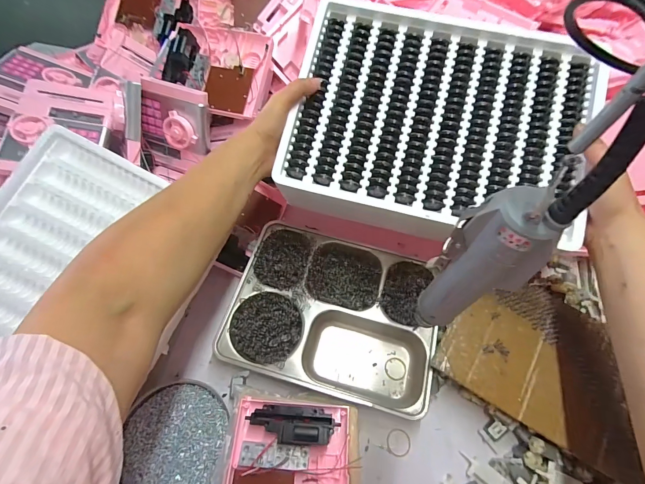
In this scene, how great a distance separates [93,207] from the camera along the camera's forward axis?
0.423 meters

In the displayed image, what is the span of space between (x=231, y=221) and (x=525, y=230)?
0.868 ft

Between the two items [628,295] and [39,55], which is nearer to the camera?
[628,295]

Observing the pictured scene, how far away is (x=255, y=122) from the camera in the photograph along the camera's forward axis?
1.239ft

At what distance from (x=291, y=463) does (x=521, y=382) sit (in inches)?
11.34

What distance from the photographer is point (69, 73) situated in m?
0.591

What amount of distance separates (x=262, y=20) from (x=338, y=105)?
0.982ft

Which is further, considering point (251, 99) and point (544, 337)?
point (251, 99)

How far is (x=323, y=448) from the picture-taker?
39.4 cm

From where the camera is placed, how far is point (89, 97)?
53.7 centimetres

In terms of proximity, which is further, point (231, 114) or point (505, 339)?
point (231, 114)

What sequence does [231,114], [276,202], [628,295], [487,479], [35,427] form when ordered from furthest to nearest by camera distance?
[276,202] → [231,114] → [487,479] → [628,295] → [35,427]

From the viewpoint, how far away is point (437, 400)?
0.444m

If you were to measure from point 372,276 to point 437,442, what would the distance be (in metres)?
0.229

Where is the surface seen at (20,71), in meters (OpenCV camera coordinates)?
(-0.507, -0.287, 0.564)

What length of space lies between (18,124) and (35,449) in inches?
20.11

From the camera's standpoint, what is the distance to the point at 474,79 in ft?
1.325

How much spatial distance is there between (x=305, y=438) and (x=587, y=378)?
13.47 inches

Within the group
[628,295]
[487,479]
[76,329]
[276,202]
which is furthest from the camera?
[276,202]

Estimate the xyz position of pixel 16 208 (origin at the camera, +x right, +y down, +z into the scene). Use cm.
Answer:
(-36.6, -4.0, 40.2)

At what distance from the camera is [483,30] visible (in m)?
0.415

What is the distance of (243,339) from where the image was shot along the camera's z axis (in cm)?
44.9

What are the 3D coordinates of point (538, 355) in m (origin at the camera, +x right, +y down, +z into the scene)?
(0.269, 0.141, 0.419)
